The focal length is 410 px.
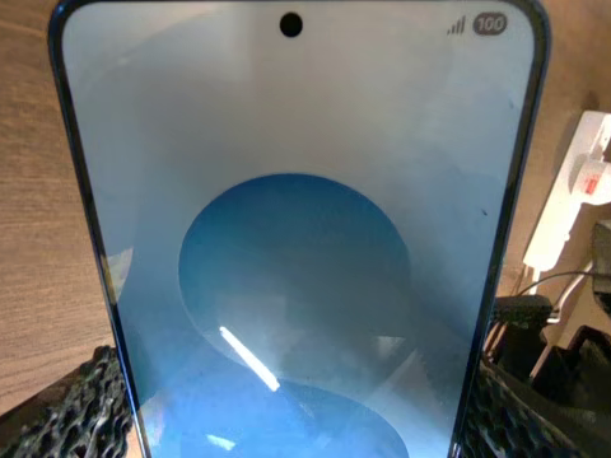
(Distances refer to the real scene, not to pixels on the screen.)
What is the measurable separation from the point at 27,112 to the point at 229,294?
0.126m

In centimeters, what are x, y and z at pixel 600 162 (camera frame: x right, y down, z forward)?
(34.7, -7.9, 48.2)

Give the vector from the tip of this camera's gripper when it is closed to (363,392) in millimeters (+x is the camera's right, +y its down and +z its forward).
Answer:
(14, 1, -6)

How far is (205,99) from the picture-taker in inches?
2.60

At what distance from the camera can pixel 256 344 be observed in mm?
85

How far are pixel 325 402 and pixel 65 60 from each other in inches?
3.20

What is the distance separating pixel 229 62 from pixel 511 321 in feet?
0.774

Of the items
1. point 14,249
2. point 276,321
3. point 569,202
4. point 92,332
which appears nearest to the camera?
point 276,321

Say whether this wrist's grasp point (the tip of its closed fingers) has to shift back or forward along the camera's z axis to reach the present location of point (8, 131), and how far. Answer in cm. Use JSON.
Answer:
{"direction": "forward", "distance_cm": 5.5}

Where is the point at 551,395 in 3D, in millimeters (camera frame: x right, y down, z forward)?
(136, 92, 226)

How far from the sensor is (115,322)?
85 millimetres

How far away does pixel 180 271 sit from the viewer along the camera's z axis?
0.079m

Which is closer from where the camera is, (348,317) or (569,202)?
(348,317)

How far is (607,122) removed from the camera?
19.53 inches

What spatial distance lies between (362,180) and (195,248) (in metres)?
0.033

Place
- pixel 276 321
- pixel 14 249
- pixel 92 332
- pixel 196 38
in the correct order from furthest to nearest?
pixel 92 332
pixel 14 249
pixel 276 321
pixel 196 38

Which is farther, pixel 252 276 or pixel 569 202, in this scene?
pixel 569 202

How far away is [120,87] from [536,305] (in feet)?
0.810

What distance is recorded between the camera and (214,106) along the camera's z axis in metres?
0.066

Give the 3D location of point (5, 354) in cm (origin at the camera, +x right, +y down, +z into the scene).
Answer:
(-13.0, 5.4, 17.6)

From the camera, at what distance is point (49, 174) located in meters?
0.163

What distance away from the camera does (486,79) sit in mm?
63

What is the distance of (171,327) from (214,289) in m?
0.013

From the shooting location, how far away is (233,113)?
0.219ft

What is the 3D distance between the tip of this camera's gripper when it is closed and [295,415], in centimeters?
0.8

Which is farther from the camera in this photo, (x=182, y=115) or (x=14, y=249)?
(x=14, y=249)

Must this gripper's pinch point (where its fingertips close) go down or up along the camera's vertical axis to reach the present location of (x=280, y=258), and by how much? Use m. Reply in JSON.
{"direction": "up", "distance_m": 0.028}
